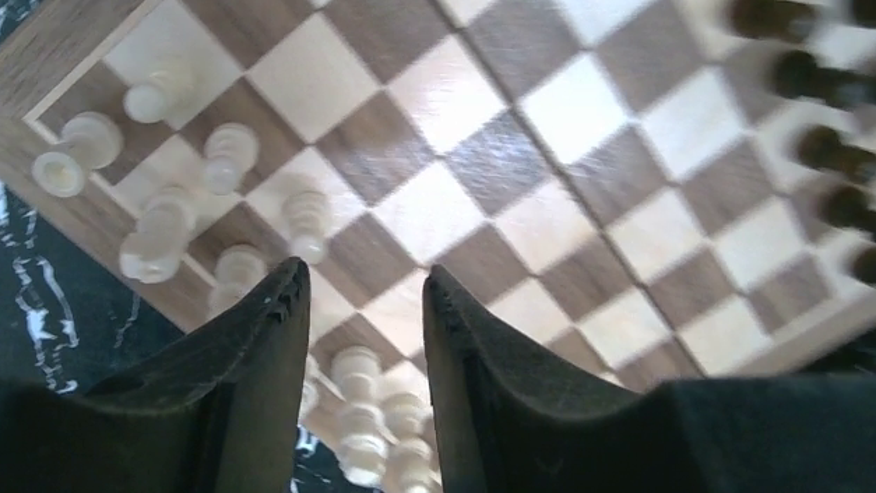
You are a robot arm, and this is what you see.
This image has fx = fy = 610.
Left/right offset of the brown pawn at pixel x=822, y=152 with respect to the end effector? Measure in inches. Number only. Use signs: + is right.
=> +6.0
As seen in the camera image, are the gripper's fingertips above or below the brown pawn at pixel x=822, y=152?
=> below
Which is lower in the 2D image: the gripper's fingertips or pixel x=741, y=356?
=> pixel x=741, y=356
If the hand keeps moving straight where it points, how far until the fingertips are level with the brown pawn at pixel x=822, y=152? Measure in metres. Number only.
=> 0.059
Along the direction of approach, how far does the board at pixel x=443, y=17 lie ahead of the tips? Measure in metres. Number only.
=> 0.076
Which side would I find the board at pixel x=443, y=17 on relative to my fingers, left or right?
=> right
